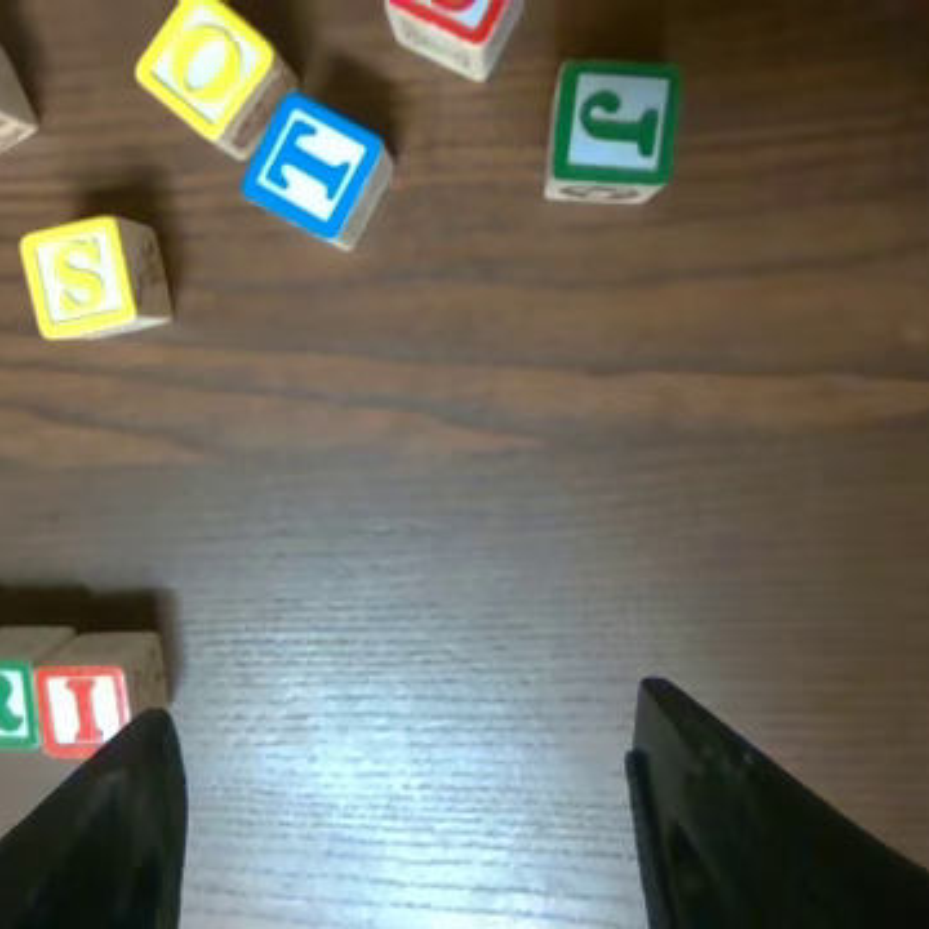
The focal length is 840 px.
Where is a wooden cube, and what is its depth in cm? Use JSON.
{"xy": [615, 107], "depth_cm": 21.2}
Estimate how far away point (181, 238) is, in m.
0.26
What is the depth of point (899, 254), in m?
0.23
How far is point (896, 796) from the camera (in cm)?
25.8
